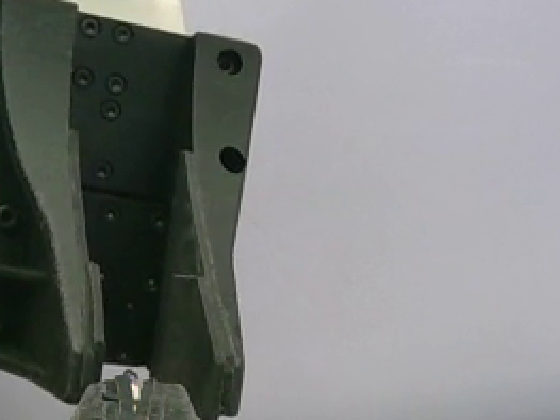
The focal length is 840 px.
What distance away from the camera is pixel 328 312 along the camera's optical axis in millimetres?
798

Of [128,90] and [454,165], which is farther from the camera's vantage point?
[454,165]

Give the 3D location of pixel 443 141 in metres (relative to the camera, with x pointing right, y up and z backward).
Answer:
(0.145, 0.059, -0.781)

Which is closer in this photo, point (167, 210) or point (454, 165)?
point (167, 210)

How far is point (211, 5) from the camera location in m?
0.69

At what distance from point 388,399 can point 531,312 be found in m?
0.16

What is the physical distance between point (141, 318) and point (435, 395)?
654mm

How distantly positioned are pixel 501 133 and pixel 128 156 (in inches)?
23.64

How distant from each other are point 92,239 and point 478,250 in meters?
0.63

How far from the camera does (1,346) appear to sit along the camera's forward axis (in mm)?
200

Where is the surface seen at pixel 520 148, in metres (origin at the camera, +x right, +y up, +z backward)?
(0.217, 0.054, -0.802)

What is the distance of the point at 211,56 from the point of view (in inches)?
9.80

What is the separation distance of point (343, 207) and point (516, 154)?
0.17 meters

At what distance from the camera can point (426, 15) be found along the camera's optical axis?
74.8cm

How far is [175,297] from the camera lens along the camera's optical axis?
21.6cm

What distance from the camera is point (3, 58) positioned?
21.7 cm

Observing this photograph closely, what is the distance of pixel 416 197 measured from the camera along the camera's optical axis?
0.79m

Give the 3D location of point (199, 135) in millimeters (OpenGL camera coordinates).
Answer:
(-23, 20, -233)

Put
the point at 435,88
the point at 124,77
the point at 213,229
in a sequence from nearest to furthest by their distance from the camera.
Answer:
the point at 213,229, the point at 124,77, the point at 435,88

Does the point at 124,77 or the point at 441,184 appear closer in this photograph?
the point at 124,77

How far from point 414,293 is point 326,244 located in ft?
0.34

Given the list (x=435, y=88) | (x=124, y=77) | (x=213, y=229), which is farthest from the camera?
(x=435, y=88)

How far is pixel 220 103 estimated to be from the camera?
243 mm
